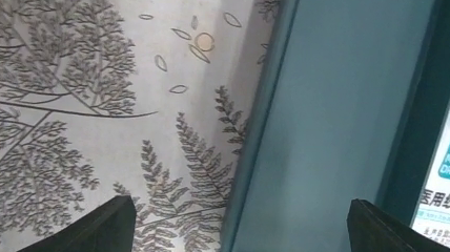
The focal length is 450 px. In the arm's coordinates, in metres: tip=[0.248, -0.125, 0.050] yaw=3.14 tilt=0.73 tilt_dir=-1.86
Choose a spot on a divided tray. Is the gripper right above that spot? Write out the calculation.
Divided tray: pixel (327, 105)
Where the gripper would land: (217, 176)
Gap right in the image: about 0.049 m
Gap up in the image: about 0.030 m
Image right, in the arm's axes = (cos(yaw), sin(yaw)) = (cos(3.14), sin(3.14)) = (-1.000, 0.002)
Image up, in the arm's axes = (-sin(yaw), cos(yaw)) = (-0.002, -1.000)
Move = gap right * image right + gap up * image up = 0.049 * (-1.000, 0.002) + 0.030 * (-0.002, -1.000) = (-0.049, -0.030) m
Target = tip + move = (0.248, -0.125) + (-0.049, -0.030) = (0.199, -0.155) m
Distance to move = sqrt((-0.049)^2 + (-0.030)^2) = 0.057 m
Lined up (within 0.02 m)? 0.057 >= 0.02, so no
